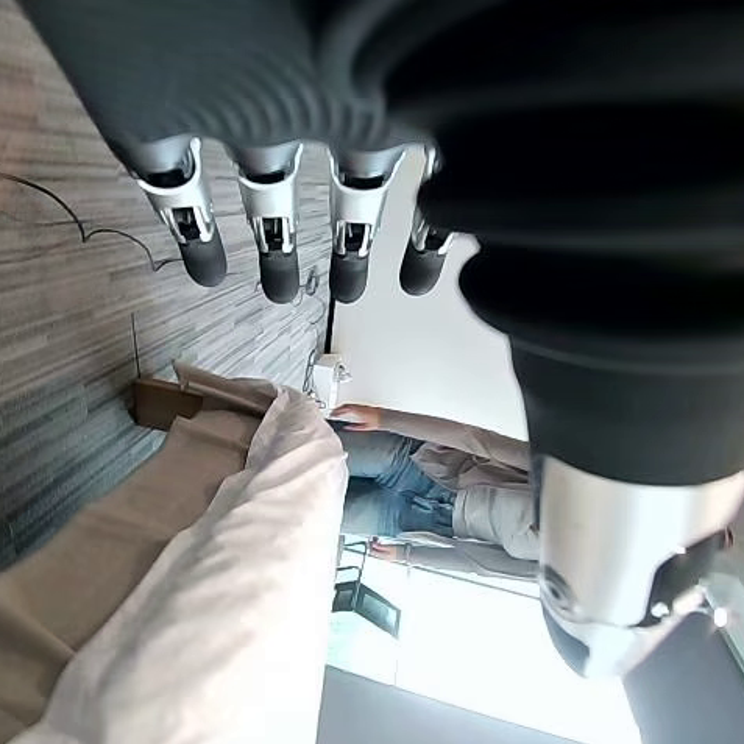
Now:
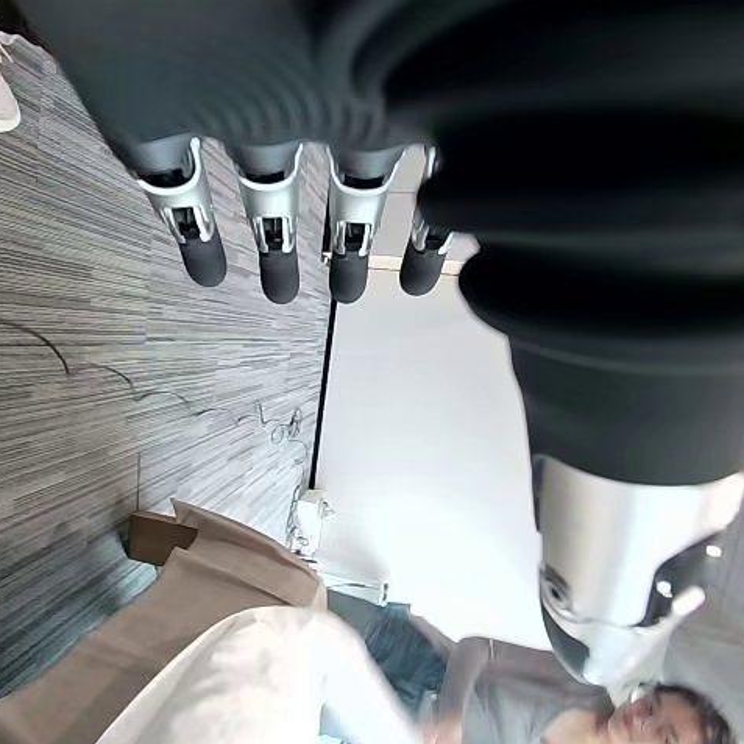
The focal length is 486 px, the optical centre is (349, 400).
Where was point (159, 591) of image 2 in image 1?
[163, 461]
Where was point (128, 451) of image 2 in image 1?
[119, 313]
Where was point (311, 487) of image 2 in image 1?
[326, 351]
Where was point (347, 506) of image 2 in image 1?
[364, 369]
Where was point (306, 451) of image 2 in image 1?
[321, 313]
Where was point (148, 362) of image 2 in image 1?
[126, 207]
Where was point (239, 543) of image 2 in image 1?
[248, 412]
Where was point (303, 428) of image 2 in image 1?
[315, 288]
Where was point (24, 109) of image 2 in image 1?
out of view
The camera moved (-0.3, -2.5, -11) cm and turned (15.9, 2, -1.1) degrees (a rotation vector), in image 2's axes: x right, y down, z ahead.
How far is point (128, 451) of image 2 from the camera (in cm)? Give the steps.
In image 1: (119, 313)
Lens distortion: small
With the camera's turn undone = (119, 313) rotated by (-15.9, -2, 1.1) degrees = (101, 444)
Disparity in x = 101 - 128 = -27 px
Pixels from centre = 101 - 349 = -248 px
Depth = (focal length * move right - pixels from centre * move ahead) / disparity = (486 * (-0.3) - (-248) * (-11)) / (-27) = (-145.8 - 2728) / (-27) = -2873.8 / (-27) = 106.4 cm
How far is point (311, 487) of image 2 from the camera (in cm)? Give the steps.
In image 1: (326, 351)
Lens distortion: small
With the camera's turn undone = (326, 351) rotated by (-15.9, -2, 1.1) degrees = (308, 486)
Disparity in x = 308 - 311 = -3 px, too small to triangulate
Estimated depth ~ 267.2 cm
